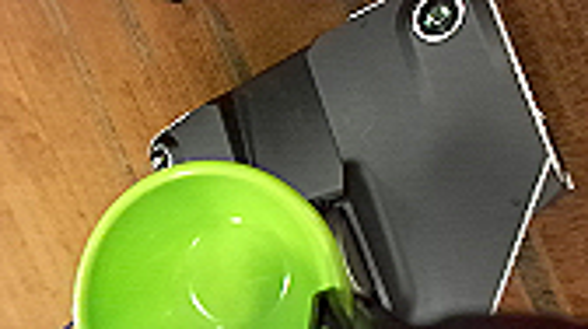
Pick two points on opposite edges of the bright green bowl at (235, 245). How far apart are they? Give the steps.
Actual span: about 11.1 cm
Edges: (85, 245), (337, 245)
Span in the image = 337 - 85 = 252 px
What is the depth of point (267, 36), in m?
0.77
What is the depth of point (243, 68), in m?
0.82
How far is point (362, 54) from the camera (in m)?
0.42
